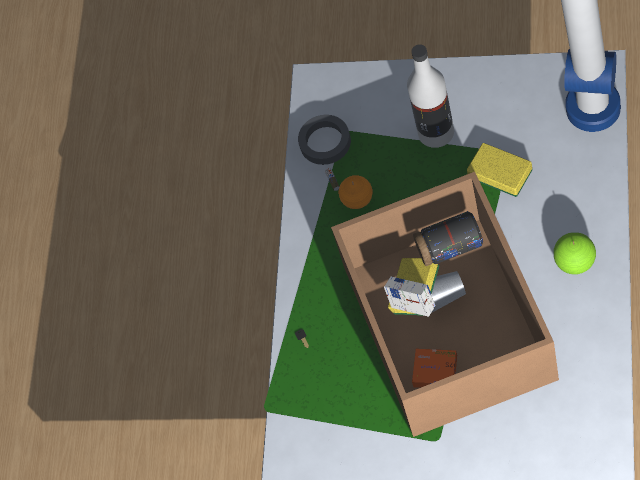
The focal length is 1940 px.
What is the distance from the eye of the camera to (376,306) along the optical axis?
385.4 cm

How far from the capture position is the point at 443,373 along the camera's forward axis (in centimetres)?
373.2

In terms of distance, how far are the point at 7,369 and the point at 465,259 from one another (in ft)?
4.63

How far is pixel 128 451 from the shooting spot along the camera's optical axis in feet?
15.10

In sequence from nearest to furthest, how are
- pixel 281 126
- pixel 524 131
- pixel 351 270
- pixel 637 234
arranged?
pixel 351 270
pixel 524 131
pixel 637 234
pixel 281 126

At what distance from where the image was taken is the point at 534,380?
12.081 ft

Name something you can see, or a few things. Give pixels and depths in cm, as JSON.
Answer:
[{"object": "sponge", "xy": [500, 169], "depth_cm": 392.6}]

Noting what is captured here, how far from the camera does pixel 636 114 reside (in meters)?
4.82

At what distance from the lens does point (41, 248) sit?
4914mm

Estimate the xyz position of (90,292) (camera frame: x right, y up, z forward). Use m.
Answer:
(-0.572, -0.131, 4.829)

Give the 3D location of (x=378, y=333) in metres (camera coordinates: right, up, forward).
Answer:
(0.110, -0.175, 3.638)

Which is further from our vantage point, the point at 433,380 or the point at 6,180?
the point at 6,180

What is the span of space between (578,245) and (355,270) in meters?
0.45

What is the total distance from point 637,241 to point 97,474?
140.2 centimetres

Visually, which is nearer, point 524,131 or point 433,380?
point 433,380

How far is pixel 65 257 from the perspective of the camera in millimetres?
4890

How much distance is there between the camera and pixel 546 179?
3.93 m

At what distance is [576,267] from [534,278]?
0.328 ft
